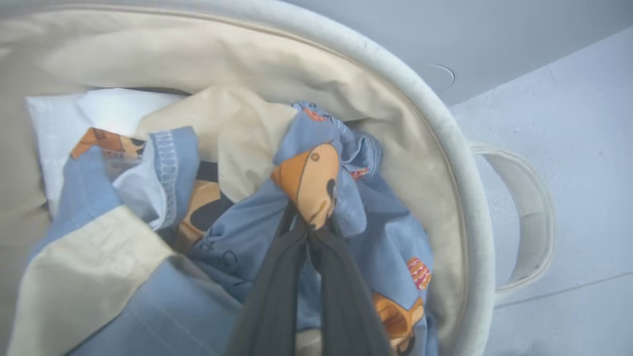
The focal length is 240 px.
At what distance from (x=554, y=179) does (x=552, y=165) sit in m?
0.029

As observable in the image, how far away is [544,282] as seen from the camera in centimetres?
43.8

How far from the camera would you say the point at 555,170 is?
18.91 inches

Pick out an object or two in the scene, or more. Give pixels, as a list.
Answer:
- clothes (232,247)
- basket (445,123)

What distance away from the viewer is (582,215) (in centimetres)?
48.5

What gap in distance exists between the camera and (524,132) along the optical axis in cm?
46.0

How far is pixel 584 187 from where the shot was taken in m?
0.498

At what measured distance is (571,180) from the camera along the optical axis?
0.490 metres

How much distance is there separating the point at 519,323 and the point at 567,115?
446 mm

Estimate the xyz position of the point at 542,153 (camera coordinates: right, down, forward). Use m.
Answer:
(0.463, -0.039, 0.475)

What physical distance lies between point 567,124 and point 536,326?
422mm

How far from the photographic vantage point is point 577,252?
0.469m

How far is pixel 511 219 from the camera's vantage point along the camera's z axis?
0.436 m

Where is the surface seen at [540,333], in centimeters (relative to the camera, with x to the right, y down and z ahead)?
(41.5, 29.4, 41.9)
